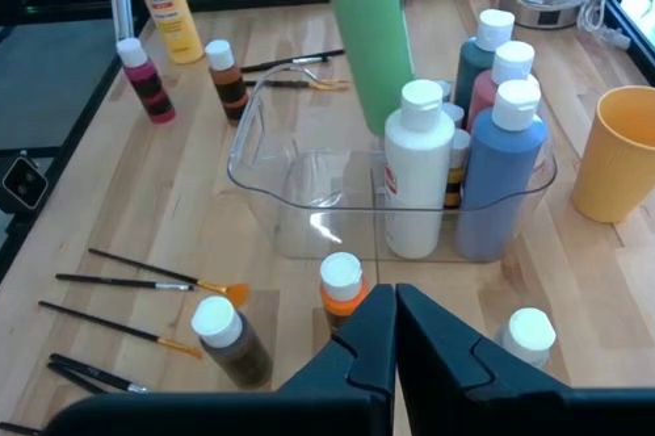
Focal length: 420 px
If image x increased to the left instead, would the x of the yellow bottle @ (181, 53) minus the x of the orange cup be positive or negative?
(a) negative
(b) positive
(b)

Suppose a cable pulls the yellow bottle @ (181, 53) and the orange cup toward the lens at the same speed. Does the yellow bottle @ (181, 53) arrive first?
(a) no
(b) yes
(a)

Suppose a pointer is wrongly resting on the orange cup instead of the dark bottle @ (230, 342). To fix it, should it slide left or right in the picture?
(a) left
(b) right
(a)

If the yellow bottle @ (181, 53) slid into the white bottle @ (420, 125), which way would the white bottle @ (420, 125) get knocked from the camera's view, left or right?
(a) left
(b) right
(b)

Would 'it's to the right of the dark bottle @ (230, 342)' be a correct hint for locating the white bottle @ (420, 125) in this photo?
(a) no
(b) yes
(b)

To focus on the blue bottle @ (508, 131) instead of the yellow bottle @ (181, 53), should a photographer set the lens farther or nearer?
(a) farther
(b) nearer
(b)

